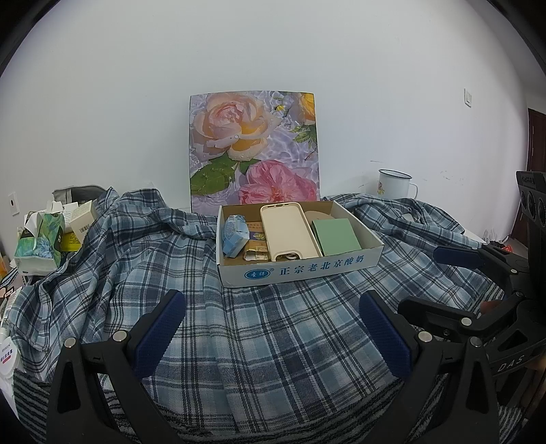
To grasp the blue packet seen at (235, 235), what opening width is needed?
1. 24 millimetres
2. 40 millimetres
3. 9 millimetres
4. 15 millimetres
2
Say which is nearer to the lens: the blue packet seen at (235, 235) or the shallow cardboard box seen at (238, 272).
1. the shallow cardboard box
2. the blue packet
1
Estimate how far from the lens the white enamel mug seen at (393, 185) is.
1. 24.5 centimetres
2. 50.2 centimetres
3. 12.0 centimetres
2
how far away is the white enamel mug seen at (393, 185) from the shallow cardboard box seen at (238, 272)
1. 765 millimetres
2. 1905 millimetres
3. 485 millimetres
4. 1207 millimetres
3
